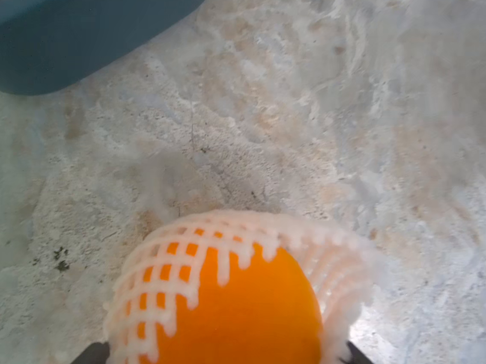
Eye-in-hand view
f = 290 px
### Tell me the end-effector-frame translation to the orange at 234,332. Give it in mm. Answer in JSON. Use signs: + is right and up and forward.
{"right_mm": 3, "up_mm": 14, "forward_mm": -5}

